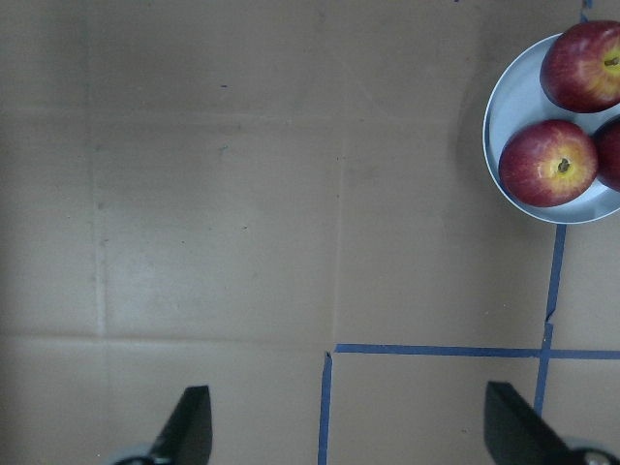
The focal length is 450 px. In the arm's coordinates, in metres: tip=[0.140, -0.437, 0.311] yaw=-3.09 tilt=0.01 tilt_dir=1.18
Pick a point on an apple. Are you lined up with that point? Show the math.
Apple: pixel (549, 159)
Where the gripper would land: (325, 258)
Offset right in the image: about 0.196 m
Offset up in the image: about 0.095 m
Image right, in the arm's axes = (cos(yaw), sin(yaw)) = (cos(-3.09), sin(-3.09)) = (-0.999, -0.052)
Image up, in the arm's axes = (-sin(yaw), cos(yaw)) = (0.052, -0.999)
Move = offset right * image right + offset up * image up = 0.196 * (-0.999, -0.052) + 0.095 * (0.052, -0.999) = (-0.191, -0.105) m
Goal = tip + move = (0.140, -0.437) + (-0.191, -0.105) = (-0.051, -0.542) m
Length of the move = sqrt((-0.191)^2 + (-0.105)^2) = 0.218 m
Lined up (within 0.02 m)? 0.218 >= 0.02, so no
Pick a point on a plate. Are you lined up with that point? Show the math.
Plate: pixel (519, 104)
Where the gripper would land: (325, 258)
Offset right in the image: about 0.195 m
Offset up in the image: about 0.153 m
Image right, in the arm's axes = (cos(yaw), sin(yaw)) = (cos(-3.09), sin(-3.09)) = (-0.999, -0.052)
Image up, in the arm's axes = (-sin(yaw), cos(yaw)) = (0.052, -0.999)
Move = offset right * image right + offset up * image up = 0.195 * (-0.999, -0.052) + 0.153 * (0.052, -0.999) = (-0.187, -0.163) m
Goal = tip + move = (0.140, -0.437) + (-0.187, -0.163) = (-0.047, -0.600) m
Length of the move = sqrt((-0.187)^2 + (-0.163)^2) = 0.248 m
Lined up (within 0.02 m)? 0.248 >= 0.02, so no
